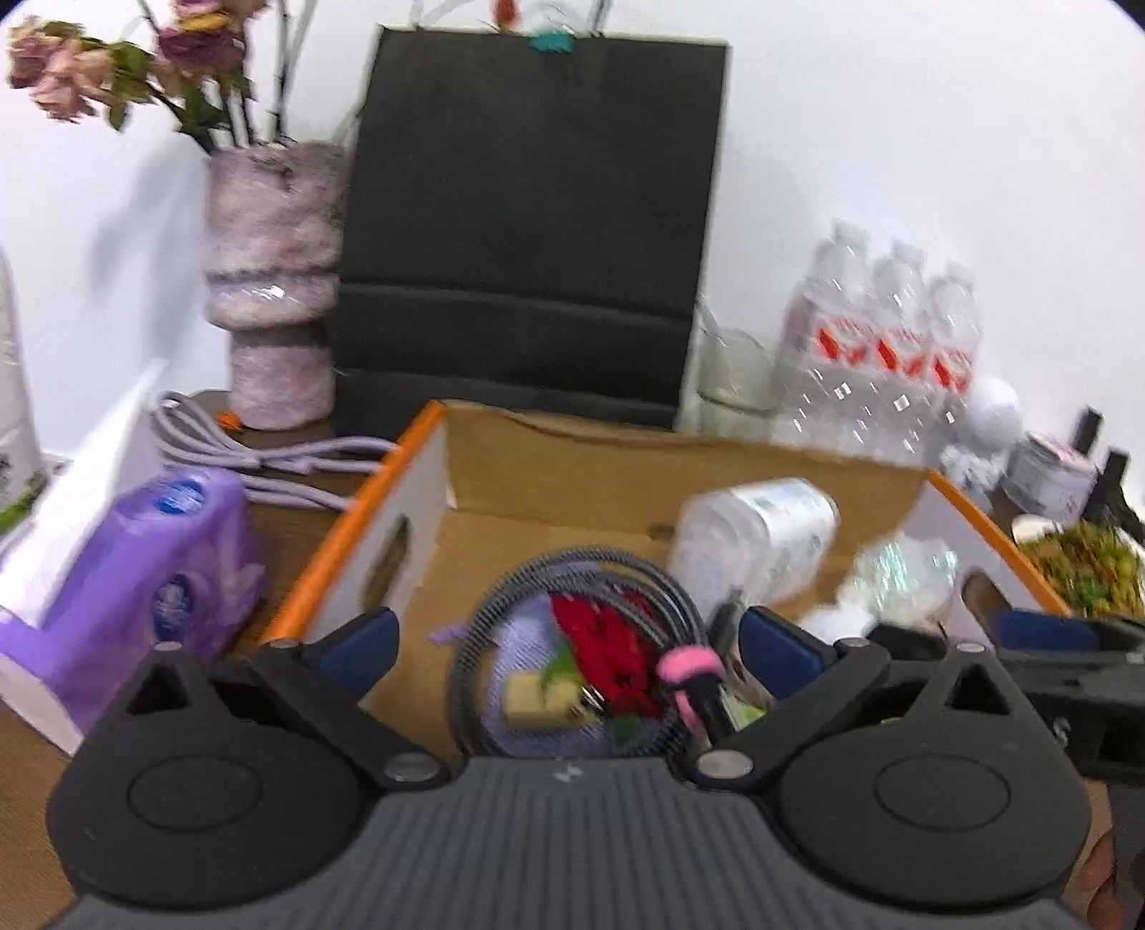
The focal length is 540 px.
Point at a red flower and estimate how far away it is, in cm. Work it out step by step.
Position in the image: (608, 644)
Edges: (579, 669), (643, 636)
Apparent size = sqrt((643 - 579)**2 + (669 - 636)**2) = 72 px
Physical size ~ 2.3 cm
Distance from the camera = focal length * physical size / apparent size = 540 * 2.3 / 72 = 17.2 cm
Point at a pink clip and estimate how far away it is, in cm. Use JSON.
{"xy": [687, 665], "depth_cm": 15.0}
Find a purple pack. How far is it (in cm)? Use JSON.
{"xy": [158, 572], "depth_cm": 15.4}
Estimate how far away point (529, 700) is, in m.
0.17
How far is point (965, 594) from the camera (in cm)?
25.3
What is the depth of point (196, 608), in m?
0.18
